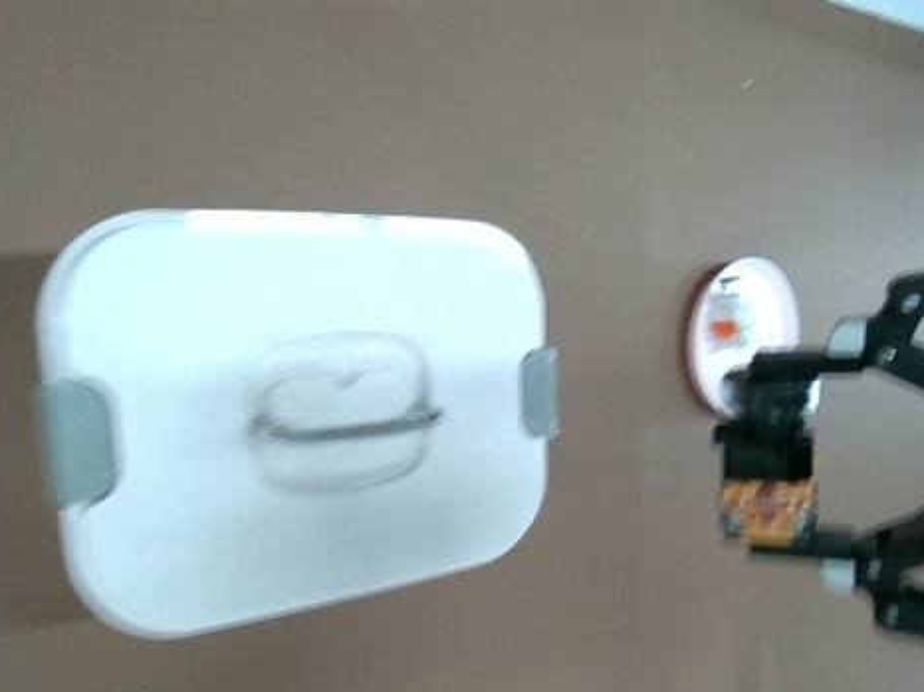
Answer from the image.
> Before I pick it up, is the box wider than 80 centimetres? Reply YES or NO.
NO.
> For this image, determine the depth of the box. Give it in cm.
43.2 centimetres.
> Tell me how far into the scene the orange switch sits, measured from the camera. Give it in cm.
27.4 centimetres.
